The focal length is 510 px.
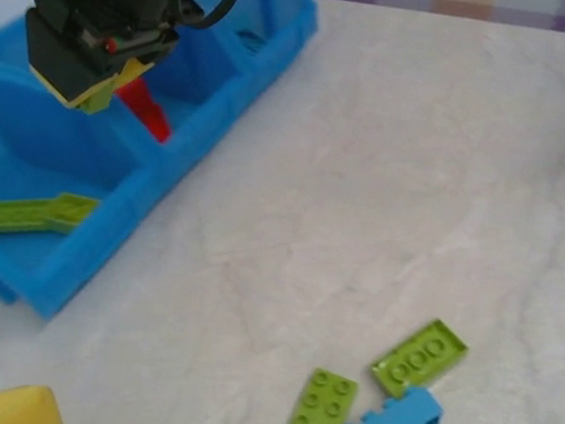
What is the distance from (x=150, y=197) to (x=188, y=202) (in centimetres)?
4.3

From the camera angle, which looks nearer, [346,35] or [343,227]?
[343,227]

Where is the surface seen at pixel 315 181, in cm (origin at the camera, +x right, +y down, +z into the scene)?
(3.2, -2.9, 49.2)

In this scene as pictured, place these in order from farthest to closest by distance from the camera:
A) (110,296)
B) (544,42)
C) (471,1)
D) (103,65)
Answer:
(471,1)
(544,42)
(110,296)
(103,65)

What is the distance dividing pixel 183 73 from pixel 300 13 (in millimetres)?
157

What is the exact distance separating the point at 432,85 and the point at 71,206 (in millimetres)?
402

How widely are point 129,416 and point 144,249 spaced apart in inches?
5.90

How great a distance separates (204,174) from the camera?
51.7 centimetres

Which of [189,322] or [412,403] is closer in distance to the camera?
[412,403]

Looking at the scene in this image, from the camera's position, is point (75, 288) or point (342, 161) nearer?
point (75, 288)

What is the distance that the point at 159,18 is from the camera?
324 mm

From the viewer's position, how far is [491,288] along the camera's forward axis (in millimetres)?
389

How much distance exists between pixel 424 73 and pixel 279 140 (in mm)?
199

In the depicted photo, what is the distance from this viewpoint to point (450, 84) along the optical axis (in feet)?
1.891

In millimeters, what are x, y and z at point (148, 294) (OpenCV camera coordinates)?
(-110, 67, 425)

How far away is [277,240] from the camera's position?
17.63 inches

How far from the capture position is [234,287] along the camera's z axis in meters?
0.419

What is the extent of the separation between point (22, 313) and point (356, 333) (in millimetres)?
271

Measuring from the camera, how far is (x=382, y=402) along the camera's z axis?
1.114 feet

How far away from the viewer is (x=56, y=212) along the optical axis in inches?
18.57

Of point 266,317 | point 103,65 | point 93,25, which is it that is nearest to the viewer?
point 93,25

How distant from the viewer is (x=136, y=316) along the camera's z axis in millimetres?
411

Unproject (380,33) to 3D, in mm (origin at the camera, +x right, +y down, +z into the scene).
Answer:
(129, -234, 668)
